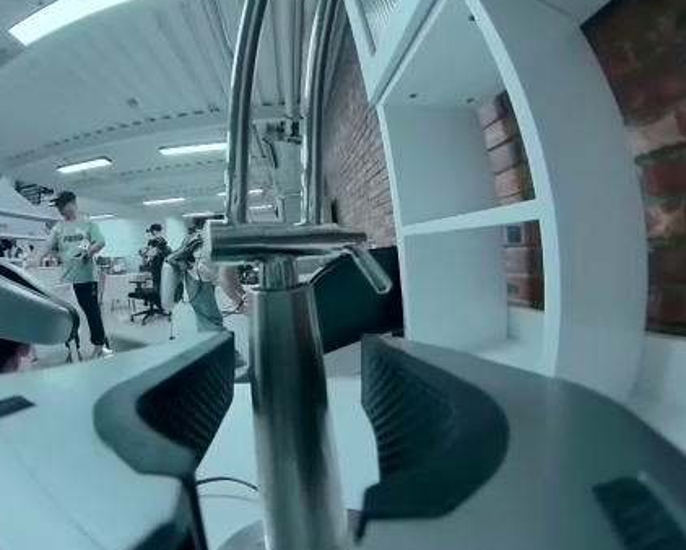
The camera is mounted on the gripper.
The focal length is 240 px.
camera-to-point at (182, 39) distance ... 1169 millimeters
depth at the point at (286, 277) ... 78 millimeters
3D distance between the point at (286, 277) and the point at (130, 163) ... 4556 millimeters
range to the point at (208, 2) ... 902 millimeters
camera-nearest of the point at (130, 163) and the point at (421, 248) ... The point at (421, 248)
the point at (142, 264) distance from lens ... 3032 millimeters
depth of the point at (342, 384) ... 432 millimeters
